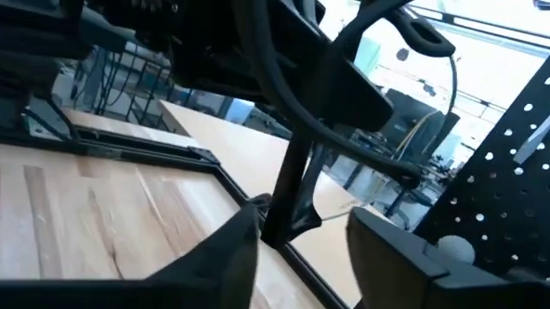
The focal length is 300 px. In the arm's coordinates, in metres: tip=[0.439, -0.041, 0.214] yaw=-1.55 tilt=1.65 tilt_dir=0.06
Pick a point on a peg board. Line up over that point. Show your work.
Peg board: pixel (501, 207)
Spot straight below the gripper: below the image
Gap right in the image ≈ 0.195 m
Gap up in the image ≈ 0.145 m
Image right, in the arm's axes = (cos(yaw), sin(yaw)) = (cos(-1.55), sin(-1.55)) = (0.021, -1.000)
Image up, in the arm's axes = (-sin(yaw), cos(yaw)) = (1.000, 0.021)
Move = gap right × image right + gap up × image up = 0.195 × (0.021, -1.000) + 0.145 × (1.000, 0.021) = (0.149, -0.192) m
Goal = tip + move = (0.439, -0.041) + (0.149, -0.192) = (0.588, -0.233) m
Distance to move = √(0.149² + (-0.192)²) = 0.243 m
Already lined up (within 0.02 m)? 0.243 ≥ 0.02, so no
